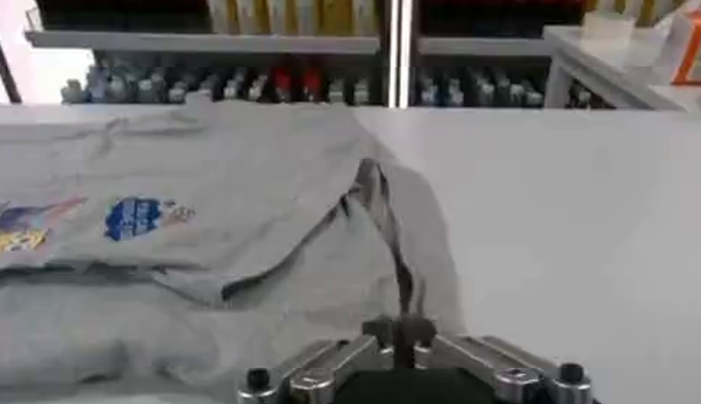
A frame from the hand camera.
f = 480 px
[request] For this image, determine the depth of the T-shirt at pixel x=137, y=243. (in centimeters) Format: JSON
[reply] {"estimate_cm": 31.8}
